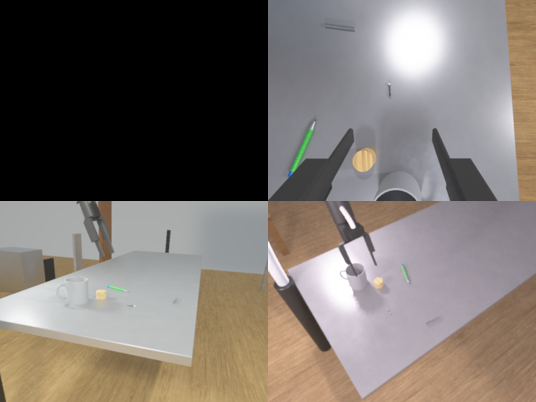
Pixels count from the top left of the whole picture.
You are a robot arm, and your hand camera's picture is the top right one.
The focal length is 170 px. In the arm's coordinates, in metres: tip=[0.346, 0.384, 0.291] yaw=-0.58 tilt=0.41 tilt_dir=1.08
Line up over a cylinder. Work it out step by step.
Cylinder: at (364, 159)
Going straight down, the gripper lands at: (401, 127)
Gap right in the image ≈ -0.071 m
Gap up in the image ≈ -0.061 m
Image right, in the arm's axes = (cos(yaw), sin(yaw)) = (cos(-0.58), sin(-0.58)) = (0.836, -0.548)
Image up, in the arm's axes = (-sin(yaw), cos(yaw)) = (0.548, 0.836)
Move = gap right × image right + gap up × image up = -0.071 × (0.836, -0.548) + (-0.061) × (0.548, 0.836) = (-0.093, -0.012) m
New position = tip + move = (0.346, 0.384) + (-0.093, -0.012) = (0.253, 0.372) m
Length of the move = √((-0.093)² + (-0.012)²) = 0.094 m
Lined up before moving (within 0.02 m)? 0.094 ≥ 0.02, so no
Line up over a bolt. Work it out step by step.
Bolt: at (389, 85)
Going straight down, the gripper lands at: (401, 127)
Gap right in the image ≈ -0.027 m
Gap up in the image ≈ 0.094 m
Image right, in the arm's axes = (cos(yaw), sin(yaw)) = (cos(-0.58), sin(-0.58)) = (0.836, -0.548)
Image up, in the arm's axes = (-sin(yaw), cos(yaw)) = (0.548, 0.836)
Move = gap right × image right + gap up × image up = -0.027 × (0.836, -0.548) + 0.094 × (0.548, 0.836) = (0.029, 0.093) m
New position = tip + move = (0.346, 0.384) + (0.029, 0.093) = (0.375, 0.477) m
Length of the move = √(0.029² + 0.093²) = 0.097 m
Lined up before moving (within 0.02 m)? 0.097 ≥ 0.02, so no
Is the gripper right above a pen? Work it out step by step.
Pen: at (302, 149)
Going straight down, the gripper lands at: (401, 127)
Gap right in the image ≈ -0.212 m
Gap up in the image ≈ -0.045 m
Image right, in the arm's axes = (cos(yaw), sin(yaw)) = (cos(-0.58), sin(-0.58)) = (0.836, -0.548)
Image up, in the arm's axes = (-sin(yaw), cos(yaw)) = (0.548, 0.836)
Move = gap right × image right + gap up × image up = -0.212 × (0.836, -0.548) + (-0.045) × (0.548, 0.836) = (-0.202, 0.079) m
New position = tip + move = (0.346, 0.384) + (-0.202, 0.079) = (0.144, 0.463) m
Length of the move = √((-0.202)² + 0.079²) = 0.217 m
Lined up (within 0.02 m)? 0.217 ≥ 0.02, so no
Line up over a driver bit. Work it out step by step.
Driver bit: at (340, 26)
Going straight down, the gripper lands at: (401, 127)
Gap right in the image ≈ -0.143 m
Gap up in the image ≈ 0.234 m
Image right, in the arm's axes = (cos(yaw), sin(yaw)) = (cos(-0.58), sin(-0.58)) = (0.836, -0.548)
Image up, in the arm's axes = (-sin(yaw), cos(yaw)) = (0.548, 0.836)
Move = gap right × image right + gap up × image up = -0.143 × (0.836, -0.548) + 0.234 × (0.548, 0.836) = (0.009, 0.274) m
New position = tip + move = (0.346, 0.384) + (0.009, 0.274) = (0.355, 0.658) m
Length of the move = √(0.009² + 0.274²) = 0.274 m
Lined up before moving (within 0.02 m)? 0.274 ≥ 0.02, so no
